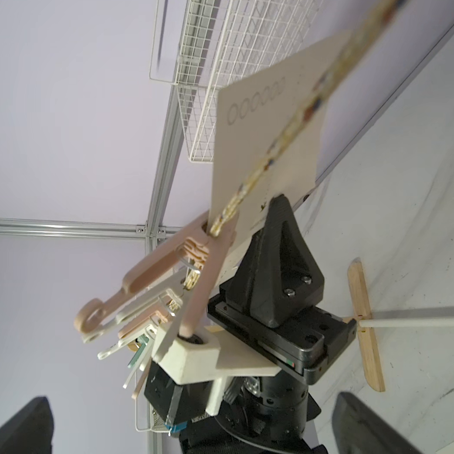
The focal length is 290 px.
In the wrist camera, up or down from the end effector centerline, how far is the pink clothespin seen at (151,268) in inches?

0.8 inches up

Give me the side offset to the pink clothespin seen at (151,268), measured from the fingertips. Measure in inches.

0.7 inches to the left

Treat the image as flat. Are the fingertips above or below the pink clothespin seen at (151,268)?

below

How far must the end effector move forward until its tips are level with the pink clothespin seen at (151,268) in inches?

1.9 inches

